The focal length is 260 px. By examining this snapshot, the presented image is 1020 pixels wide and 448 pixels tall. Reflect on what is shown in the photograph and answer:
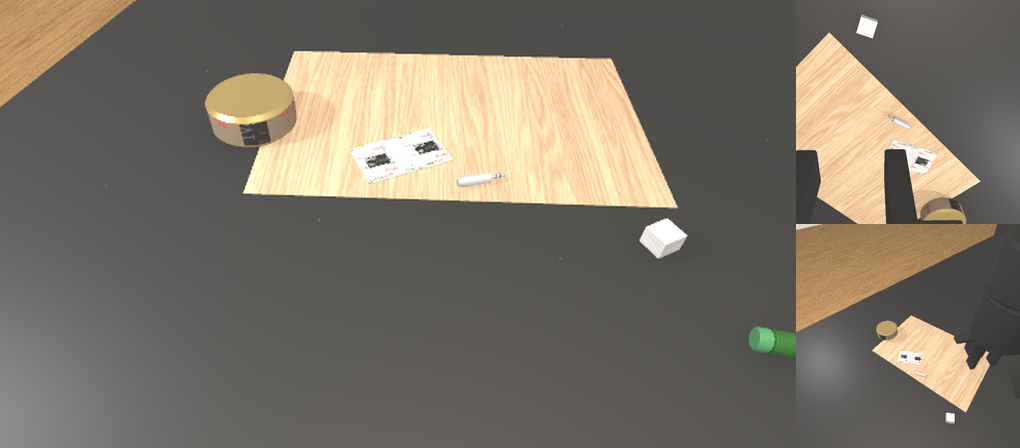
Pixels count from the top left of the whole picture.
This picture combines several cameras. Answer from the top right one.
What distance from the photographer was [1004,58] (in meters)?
0.40

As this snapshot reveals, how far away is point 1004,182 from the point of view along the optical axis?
0.53 metres

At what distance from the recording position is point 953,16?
1.189 ft

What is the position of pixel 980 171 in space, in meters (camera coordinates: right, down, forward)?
(0.133, 0.110, 0.508)

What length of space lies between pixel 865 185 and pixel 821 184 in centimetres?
8.3

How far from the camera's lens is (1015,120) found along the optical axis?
1.505 feet

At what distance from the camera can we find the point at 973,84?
41.6 centimetres

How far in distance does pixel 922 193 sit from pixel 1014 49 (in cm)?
30.3

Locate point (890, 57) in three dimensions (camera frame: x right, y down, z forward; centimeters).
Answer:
(-2.5, -7.9, 37.9)

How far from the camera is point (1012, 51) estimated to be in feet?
1.30

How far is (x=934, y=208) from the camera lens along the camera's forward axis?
0.51 metres

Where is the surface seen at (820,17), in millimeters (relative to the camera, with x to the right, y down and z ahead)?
(-115, -125, 340)

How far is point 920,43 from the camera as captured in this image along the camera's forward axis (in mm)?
374

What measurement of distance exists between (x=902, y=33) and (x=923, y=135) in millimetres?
174

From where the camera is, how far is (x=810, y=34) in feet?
1.14
